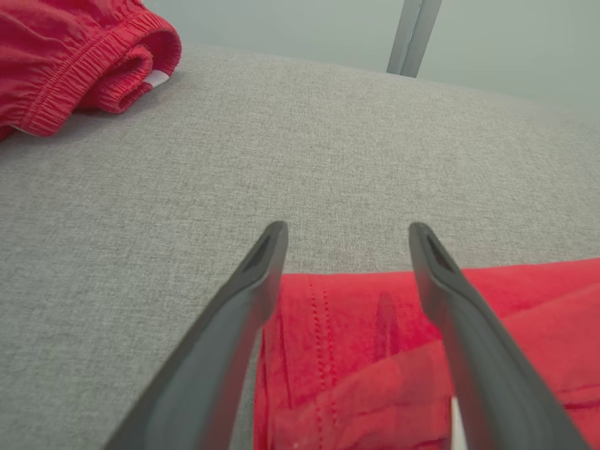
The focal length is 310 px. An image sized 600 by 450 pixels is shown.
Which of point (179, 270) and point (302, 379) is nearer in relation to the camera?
point (302, 379)

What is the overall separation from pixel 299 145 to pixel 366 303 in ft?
0.437

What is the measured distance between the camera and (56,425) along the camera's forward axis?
0.381 feet

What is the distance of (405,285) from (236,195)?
0.356 feet

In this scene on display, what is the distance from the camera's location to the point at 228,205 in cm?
17.8

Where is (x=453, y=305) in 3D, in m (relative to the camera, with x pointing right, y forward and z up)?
(0.037, 0.071, -0.020)

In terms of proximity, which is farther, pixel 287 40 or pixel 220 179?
pixel 287 40

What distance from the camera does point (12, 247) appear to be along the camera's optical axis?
15.6 centimetres

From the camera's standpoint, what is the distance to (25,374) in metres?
0.125

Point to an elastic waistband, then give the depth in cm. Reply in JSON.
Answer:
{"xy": [83, 82], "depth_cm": 19.5}

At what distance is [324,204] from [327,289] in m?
0.069

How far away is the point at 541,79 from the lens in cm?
61.6

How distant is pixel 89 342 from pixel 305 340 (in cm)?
8.9

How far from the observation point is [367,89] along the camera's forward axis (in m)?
0.301

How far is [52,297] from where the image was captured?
0.143 metres

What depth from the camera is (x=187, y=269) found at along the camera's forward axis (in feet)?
0.501

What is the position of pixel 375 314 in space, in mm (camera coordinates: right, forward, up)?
(30, 120, -36)

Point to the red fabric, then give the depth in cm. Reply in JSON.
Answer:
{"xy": [350, 349], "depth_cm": 11.3}

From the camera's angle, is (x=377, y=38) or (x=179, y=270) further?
(x=377, y=38)
